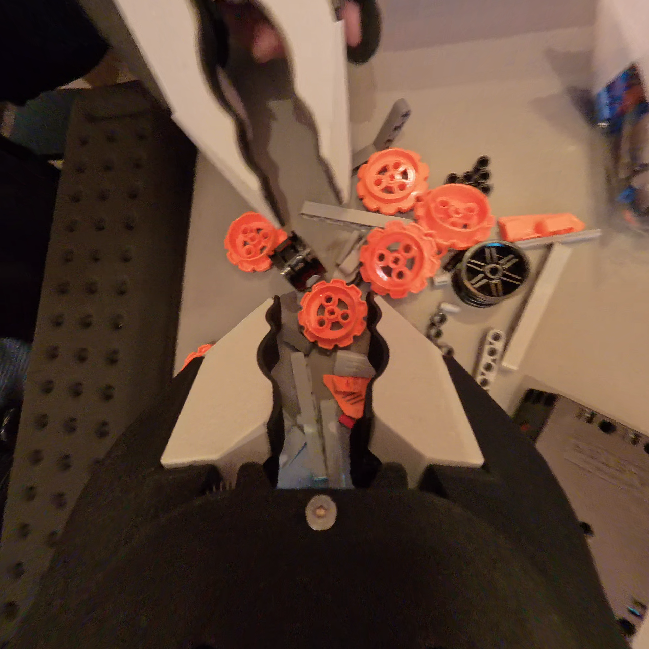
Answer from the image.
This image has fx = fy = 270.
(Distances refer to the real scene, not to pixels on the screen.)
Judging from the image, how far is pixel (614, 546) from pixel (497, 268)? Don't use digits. One hundred twenty millimetres.
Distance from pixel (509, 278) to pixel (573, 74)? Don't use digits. One hundred twenty-nine millimetres.
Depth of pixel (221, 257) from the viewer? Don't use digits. One hundred eighty-four millimetres.
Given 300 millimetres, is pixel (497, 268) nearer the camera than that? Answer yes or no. Yes.
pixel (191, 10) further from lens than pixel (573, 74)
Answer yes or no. No.
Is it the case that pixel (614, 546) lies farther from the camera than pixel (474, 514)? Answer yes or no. Yes.
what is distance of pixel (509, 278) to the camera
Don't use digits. One hundred thirty-three millimetres.
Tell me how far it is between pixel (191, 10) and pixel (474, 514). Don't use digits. One hundred seventy-six millimetres.
